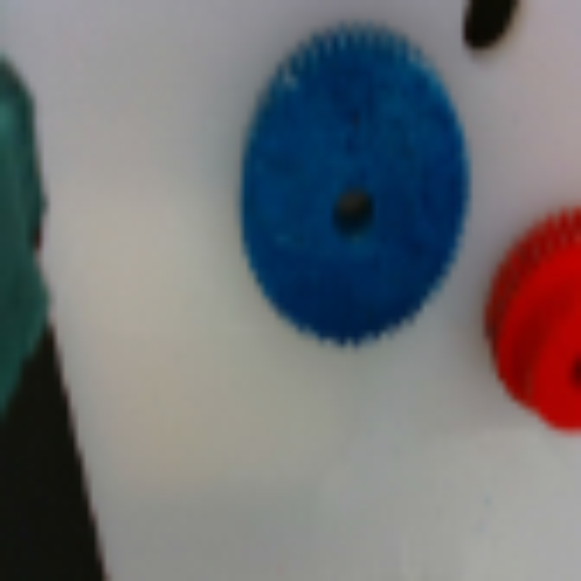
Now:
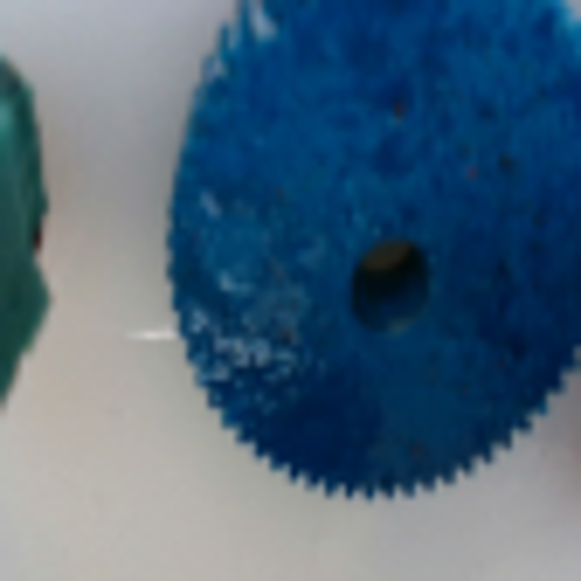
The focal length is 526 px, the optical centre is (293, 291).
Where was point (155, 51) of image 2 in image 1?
[207, 37]
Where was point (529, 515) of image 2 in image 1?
[554, 492]
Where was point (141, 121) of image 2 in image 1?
[192, 103]
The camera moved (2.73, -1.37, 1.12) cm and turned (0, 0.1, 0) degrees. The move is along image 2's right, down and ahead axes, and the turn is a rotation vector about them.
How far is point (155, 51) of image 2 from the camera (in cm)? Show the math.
Match in image 1: (207, 37)
Lens distortion: too large to triangulate
Depth: about 27.3 cm
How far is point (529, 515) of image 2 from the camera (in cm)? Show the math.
Match in image 1: (554, 492)
Lens distortion: too large to triangulate
Depth: about 39.4 cm
